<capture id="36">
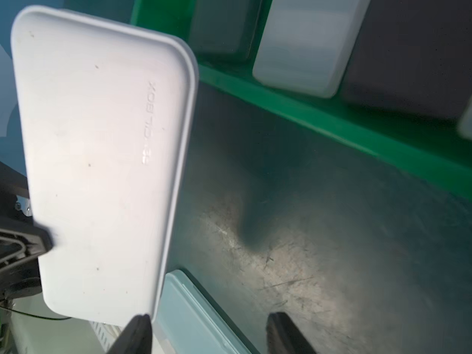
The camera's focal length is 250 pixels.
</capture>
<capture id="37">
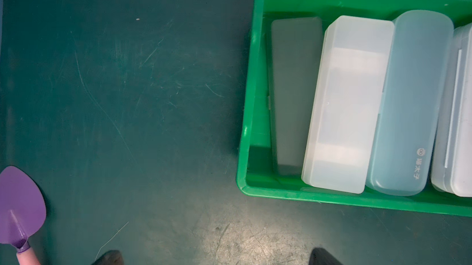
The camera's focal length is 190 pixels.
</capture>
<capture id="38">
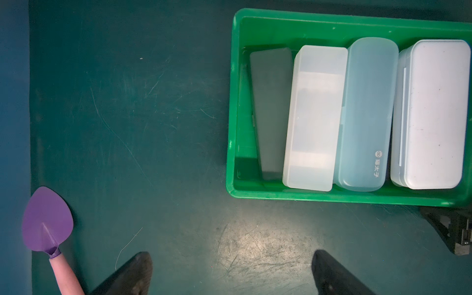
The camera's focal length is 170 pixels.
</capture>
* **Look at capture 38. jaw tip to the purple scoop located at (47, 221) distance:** 375 mm
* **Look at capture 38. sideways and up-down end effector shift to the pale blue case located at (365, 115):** 203 mm to the right / 25 mm up
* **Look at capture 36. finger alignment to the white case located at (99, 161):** 57 mm to the left / 39 mm up
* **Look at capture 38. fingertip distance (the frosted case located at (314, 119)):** 218 mm
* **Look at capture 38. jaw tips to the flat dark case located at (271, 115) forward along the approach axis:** 207 mm
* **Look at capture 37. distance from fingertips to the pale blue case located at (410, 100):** 302 mm
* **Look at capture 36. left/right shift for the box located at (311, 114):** 66 mm to the right
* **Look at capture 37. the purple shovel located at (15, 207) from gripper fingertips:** 343 mm
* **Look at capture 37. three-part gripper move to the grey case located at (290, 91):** 100 mm to the right / 22 mm up / 197 mm forward
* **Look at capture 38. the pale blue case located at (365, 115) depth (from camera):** 253 mm
